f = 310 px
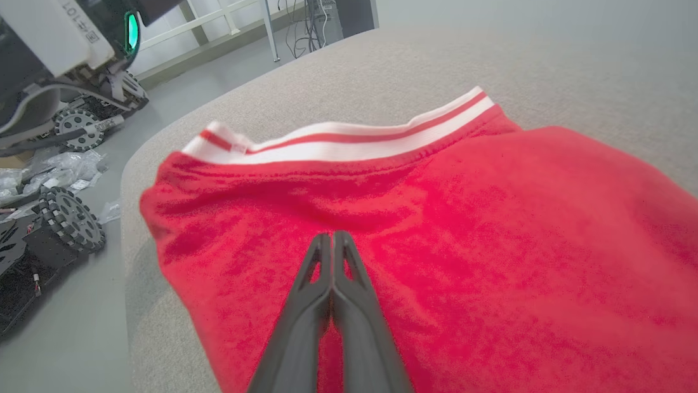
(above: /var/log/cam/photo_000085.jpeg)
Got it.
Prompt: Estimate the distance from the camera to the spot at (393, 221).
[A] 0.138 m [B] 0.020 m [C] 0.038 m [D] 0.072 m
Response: A

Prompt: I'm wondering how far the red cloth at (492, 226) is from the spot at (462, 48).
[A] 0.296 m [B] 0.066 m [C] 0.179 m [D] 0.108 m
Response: A

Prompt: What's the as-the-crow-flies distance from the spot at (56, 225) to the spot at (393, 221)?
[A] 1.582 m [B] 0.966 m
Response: B

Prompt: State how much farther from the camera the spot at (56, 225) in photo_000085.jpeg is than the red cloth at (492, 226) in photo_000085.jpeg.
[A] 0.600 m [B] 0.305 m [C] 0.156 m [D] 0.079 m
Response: A

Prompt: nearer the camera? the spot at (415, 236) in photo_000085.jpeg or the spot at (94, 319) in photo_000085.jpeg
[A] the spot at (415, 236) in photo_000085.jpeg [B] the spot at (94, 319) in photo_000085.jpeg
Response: A

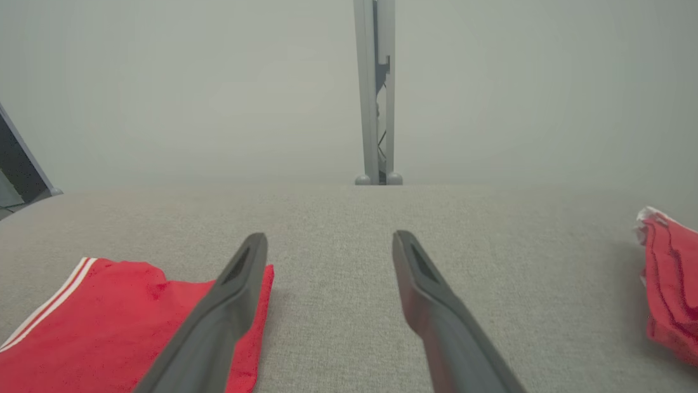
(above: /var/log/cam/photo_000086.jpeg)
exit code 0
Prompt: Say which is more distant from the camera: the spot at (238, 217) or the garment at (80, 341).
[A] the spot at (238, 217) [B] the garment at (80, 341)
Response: A

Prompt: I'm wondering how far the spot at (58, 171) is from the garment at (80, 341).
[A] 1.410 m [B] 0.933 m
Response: B

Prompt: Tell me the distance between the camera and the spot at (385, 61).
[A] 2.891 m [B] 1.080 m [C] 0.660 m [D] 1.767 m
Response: C

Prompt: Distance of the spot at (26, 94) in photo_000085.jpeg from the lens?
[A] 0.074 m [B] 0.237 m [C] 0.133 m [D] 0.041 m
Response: C

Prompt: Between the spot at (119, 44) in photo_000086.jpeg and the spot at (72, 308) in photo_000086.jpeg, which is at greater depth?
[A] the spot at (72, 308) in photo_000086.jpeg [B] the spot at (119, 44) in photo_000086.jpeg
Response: B

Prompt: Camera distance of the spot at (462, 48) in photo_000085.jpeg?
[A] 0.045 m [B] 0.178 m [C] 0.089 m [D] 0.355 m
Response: D

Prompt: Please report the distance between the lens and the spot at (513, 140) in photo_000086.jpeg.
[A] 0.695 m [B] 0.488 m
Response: A

